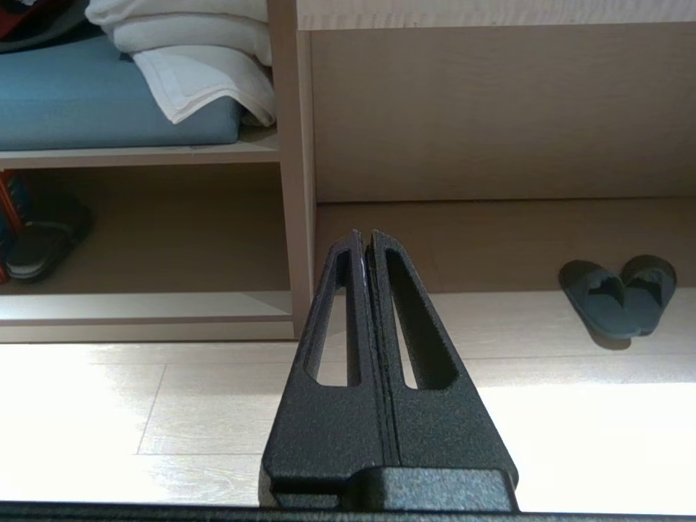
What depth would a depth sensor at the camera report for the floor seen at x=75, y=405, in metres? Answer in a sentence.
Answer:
The photo places the floor seen at x=75, y=405 at a depth of 0.850 meters.
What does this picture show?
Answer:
A black gripper points towards a wooden shelving unit holding folded fabric and footwear, with a pair of slippers on the pale floor to the right.
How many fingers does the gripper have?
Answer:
The gripper has two fingers.
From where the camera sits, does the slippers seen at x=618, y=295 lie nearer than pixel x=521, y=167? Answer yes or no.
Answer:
Yes
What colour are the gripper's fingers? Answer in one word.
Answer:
Black
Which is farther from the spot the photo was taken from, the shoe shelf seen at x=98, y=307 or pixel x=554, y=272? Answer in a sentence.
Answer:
Out of the shoe shelf seen at x=98, y=307 and pixel x=554, y=272, the one further from the camera is pixel x=554, y=272.
